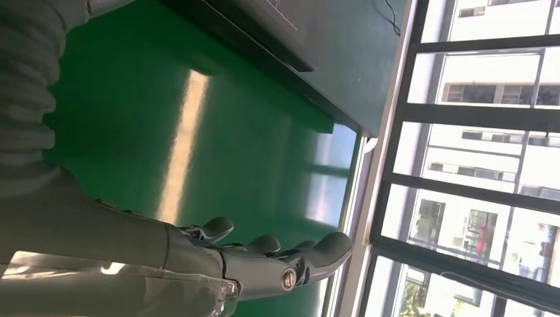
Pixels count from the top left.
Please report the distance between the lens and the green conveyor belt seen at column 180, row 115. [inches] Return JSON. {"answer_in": 11.5}
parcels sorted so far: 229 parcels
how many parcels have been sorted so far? 229 parcels
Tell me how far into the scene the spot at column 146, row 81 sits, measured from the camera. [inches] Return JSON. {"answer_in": 10.3}
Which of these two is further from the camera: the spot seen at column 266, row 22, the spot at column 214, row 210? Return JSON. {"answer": "spot at column 214, row 210"}
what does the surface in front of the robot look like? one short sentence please it's a smooth, shiny green surface with light reflecting off it.
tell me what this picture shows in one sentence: a grey robotic hand is reaching over a shiny green surface next to big windows, with a pale building visible outside.
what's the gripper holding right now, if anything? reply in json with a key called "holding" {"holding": null}
